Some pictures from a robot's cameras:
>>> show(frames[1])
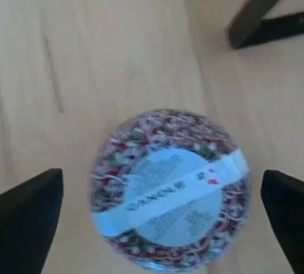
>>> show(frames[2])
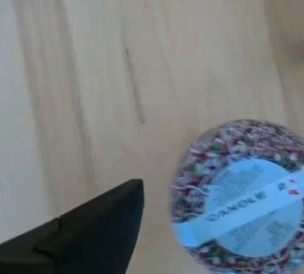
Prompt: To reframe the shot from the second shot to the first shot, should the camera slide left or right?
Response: Right

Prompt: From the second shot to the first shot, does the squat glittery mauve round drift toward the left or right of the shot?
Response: Left

